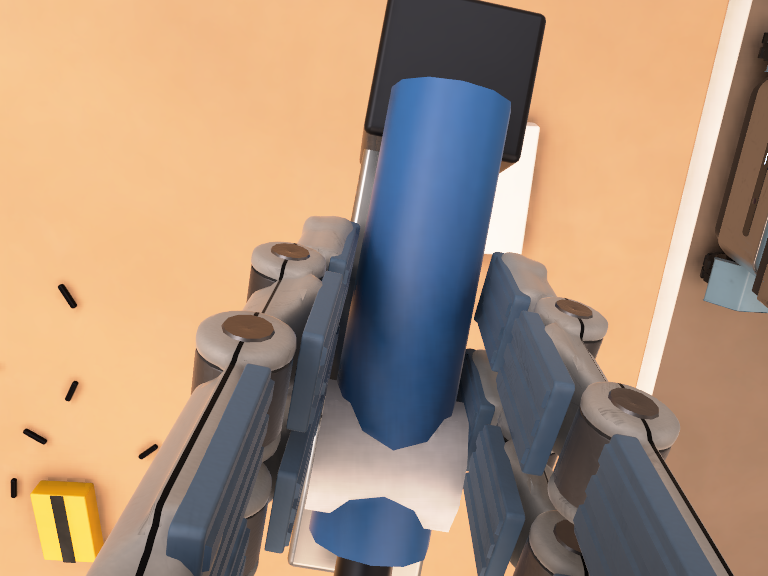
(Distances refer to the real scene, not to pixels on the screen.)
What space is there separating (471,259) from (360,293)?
0.027 meters

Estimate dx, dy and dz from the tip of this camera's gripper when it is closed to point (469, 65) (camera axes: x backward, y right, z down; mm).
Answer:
(-8, 16, -71)

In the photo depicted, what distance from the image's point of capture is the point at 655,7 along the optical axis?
418 mm

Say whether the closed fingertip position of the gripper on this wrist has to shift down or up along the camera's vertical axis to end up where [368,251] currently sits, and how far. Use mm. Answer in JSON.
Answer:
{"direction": "up", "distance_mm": 25}

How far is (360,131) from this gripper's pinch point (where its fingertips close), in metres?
0.333

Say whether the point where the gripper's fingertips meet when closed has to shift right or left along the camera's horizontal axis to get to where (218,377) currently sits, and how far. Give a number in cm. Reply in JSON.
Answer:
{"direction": "left", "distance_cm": 2.9}

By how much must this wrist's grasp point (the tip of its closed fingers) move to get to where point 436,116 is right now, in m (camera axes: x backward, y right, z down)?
(0.006, 0.006, -0.055)

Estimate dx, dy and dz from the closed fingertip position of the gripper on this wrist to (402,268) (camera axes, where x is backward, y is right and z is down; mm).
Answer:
(6, -1, -21)

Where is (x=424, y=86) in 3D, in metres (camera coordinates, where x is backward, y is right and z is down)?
(-0.143, 0.009, -0.045)

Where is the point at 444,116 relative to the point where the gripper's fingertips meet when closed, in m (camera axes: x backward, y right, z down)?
(0.006, 0.008, -0.055)

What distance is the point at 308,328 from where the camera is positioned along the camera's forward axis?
101 millimetres

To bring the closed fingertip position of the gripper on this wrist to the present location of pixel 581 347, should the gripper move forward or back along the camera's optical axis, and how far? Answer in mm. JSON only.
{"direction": "back", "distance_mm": 29}

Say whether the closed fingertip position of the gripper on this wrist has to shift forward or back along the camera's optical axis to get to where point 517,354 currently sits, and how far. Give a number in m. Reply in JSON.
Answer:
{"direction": "back", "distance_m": 0.024}

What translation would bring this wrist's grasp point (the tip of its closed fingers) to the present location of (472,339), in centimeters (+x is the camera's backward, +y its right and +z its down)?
(-37.1, 6.7, 2.6)

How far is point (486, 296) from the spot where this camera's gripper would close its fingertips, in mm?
25

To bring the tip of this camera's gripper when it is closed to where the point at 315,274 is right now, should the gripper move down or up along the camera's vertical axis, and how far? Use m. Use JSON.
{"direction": "up", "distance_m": 0.019}

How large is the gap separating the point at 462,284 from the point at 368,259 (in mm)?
23

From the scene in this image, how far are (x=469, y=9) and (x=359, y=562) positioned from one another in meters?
0.136

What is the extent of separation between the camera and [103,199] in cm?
47.9

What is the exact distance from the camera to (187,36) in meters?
0.432
